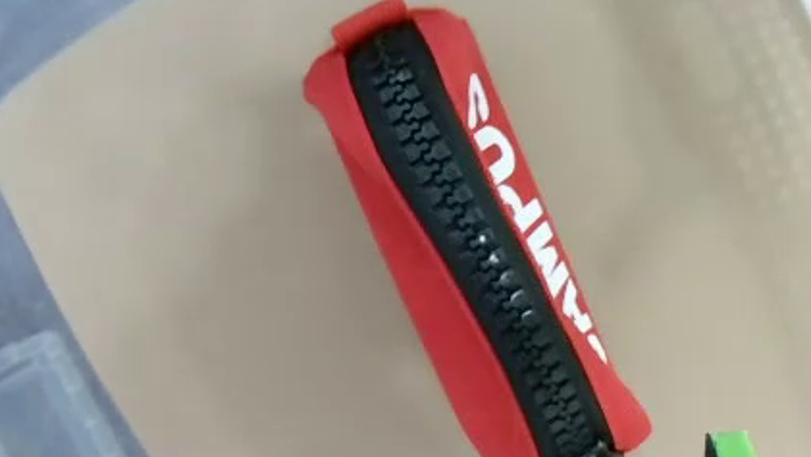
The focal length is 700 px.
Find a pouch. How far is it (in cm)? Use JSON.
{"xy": [474, 245], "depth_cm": 22.6}
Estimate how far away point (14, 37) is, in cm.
113.2
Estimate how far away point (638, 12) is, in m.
0.327
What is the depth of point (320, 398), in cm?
33.7
